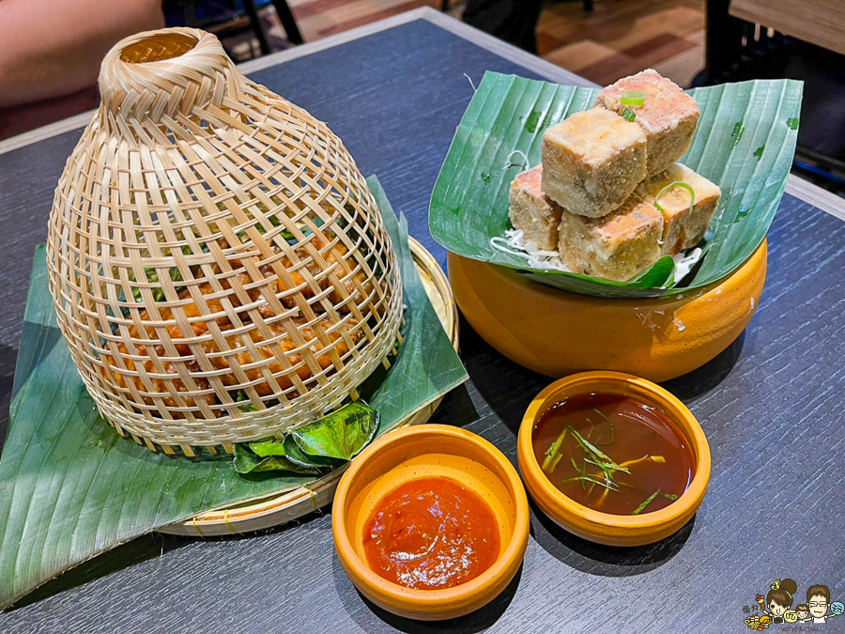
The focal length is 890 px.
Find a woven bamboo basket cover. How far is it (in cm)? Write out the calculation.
Location: (216, 254)
Edges: (148, 32), (272, 434)
Apparent size = √((272 − 148)² + (434 − 32)²) = 421 px
Real size ≈ 19.1 cm
Distance from the camera = focal length × real size / apparent size = 890 × 19.1 / 421 = 40.4 cm
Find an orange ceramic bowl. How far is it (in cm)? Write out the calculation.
Location: (606, 320)
Edges: (462, 312), (746, 323)
Apparent size = √((746 − 462)² + (323 − 312)²) = 284 px
Real size ≈ 14.0 cm
Distance from the camera = focal length × real size / apparent size = 890 × 14.0 / 284 = 43.9 cm
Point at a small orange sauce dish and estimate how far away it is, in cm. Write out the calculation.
Location: (427, 466)
Edges: (335, 502), (527, 528)
Apparent size = √((527 − 335)² + (528 − 502)²) = 194 px
Real size ≈ 8.8 cm
Distance from the camera = focal length × real size / apparent size = 890 × 8.8 / 194 = 40.4 cm
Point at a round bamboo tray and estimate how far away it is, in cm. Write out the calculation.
Location: (328, 483)
Edges: (204, 536), (452, 297)
Apparent size = √((452 − 204)² + (536 − 297)²) = 344 px
Real size ≈ 16.1 cm
Distance from the camera = focal length × real size / apparent size = 890 × 16.1 / 344 = 41.7 cm
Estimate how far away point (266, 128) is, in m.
0.413
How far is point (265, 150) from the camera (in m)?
0.406
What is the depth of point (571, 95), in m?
0.545
